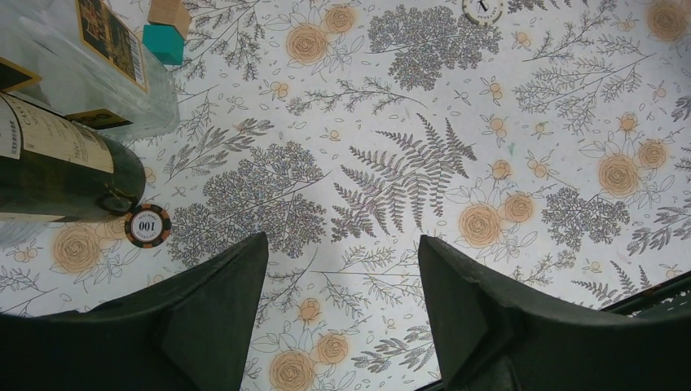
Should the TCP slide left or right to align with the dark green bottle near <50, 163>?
left
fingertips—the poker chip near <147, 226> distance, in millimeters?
238
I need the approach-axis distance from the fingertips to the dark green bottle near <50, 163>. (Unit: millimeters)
67
